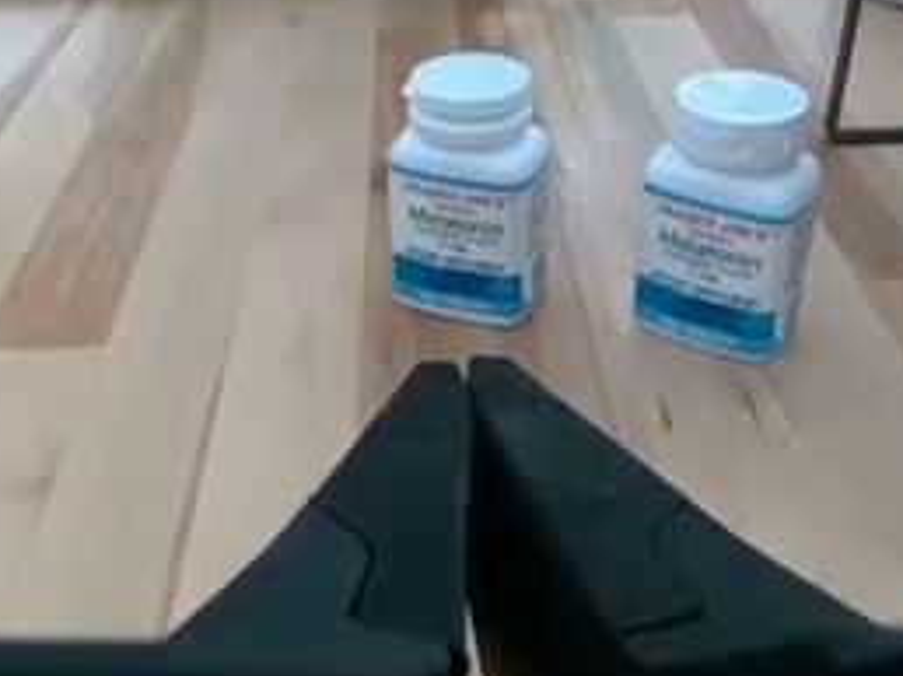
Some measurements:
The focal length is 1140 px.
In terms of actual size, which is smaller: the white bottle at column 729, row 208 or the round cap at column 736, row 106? the round cap
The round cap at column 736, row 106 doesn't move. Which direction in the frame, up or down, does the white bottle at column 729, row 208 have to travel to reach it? up
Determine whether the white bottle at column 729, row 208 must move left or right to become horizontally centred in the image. left
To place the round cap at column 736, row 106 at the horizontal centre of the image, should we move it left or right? left
